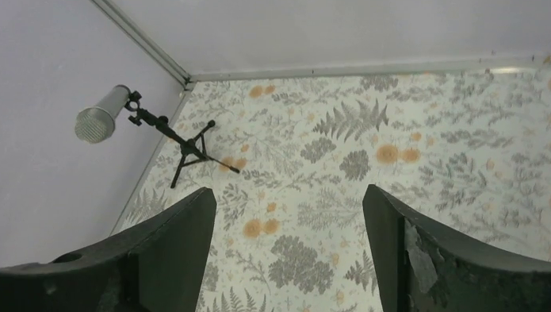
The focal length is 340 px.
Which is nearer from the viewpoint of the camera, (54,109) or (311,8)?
(311,8)

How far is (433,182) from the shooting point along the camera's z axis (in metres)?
0.54

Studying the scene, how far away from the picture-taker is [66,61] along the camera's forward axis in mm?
809

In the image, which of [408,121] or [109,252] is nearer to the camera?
[109,252]

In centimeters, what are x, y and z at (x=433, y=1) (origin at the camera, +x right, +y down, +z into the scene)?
(25.8, -25.1, 54.0)

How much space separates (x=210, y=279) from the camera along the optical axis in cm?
65.6

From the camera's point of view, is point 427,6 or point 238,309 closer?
point 427,6

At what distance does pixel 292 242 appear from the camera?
0.61m

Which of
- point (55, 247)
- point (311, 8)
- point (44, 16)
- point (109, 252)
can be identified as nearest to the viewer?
point (109, 252)

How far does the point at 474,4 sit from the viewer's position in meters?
0.52

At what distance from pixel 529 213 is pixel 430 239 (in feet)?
1.60

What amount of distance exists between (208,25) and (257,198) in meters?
0.42

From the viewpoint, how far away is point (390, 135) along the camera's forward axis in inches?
24.30

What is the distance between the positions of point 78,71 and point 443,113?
32.11 inches

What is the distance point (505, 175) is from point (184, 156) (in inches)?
24.32

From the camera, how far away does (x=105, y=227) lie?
93.0 centimetres

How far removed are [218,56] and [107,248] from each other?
2.905ft

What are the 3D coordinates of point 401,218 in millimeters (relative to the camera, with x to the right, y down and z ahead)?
(37, 18, 99)

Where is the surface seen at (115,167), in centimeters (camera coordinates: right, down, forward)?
(-42.7, 2.9, 93.4)

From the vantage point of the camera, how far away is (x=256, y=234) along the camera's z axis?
2.143 ft

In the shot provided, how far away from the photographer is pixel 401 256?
99mm

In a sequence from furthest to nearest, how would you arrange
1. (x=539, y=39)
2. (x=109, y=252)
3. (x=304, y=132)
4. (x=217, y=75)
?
1. (x=217, y=75)
2. (x=304, y=132)
3. (x=539, y=39)
4. (x=109, y=252)

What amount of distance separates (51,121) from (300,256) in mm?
642
